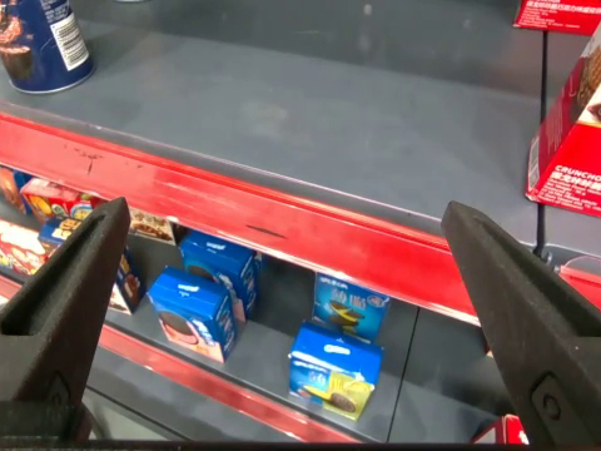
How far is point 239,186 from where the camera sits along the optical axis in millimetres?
250

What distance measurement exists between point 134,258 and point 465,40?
623mm

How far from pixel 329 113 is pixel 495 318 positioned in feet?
0.701

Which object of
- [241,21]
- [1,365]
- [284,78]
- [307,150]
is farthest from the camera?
[241,21]

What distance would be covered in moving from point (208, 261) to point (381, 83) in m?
0.345

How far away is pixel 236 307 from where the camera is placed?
24.28 inches

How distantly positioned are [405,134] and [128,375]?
60.5cm

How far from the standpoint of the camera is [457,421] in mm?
567

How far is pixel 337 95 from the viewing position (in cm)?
30.1

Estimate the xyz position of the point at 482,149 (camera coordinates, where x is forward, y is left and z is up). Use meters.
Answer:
(0.262, -0.111, 0.047)

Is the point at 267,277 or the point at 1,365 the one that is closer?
the point at 1,365

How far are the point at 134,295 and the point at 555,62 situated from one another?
2.083 ft

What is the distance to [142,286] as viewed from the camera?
0.699 m

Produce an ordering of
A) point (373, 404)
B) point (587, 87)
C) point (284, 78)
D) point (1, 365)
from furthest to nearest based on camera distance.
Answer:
1. point (373, 404)
2. point (284, 78)
3. point (587, 87)
4. point (1, 365)

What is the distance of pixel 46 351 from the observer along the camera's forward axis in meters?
0.068

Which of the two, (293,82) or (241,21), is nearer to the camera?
(293,82)

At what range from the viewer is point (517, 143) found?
0.872 feet

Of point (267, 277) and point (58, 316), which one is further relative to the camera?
point (267, 277)

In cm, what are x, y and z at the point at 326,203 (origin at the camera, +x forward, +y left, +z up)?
(24.3, -1.4, 1.3)

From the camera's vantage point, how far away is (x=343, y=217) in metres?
0.235

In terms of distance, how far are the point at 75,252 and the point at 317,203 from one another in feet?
0.532

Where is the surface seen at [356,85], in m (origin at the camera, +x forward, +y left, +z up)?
(0.309, -0.041, 0.104)

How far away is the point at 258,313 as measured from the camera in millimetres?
659
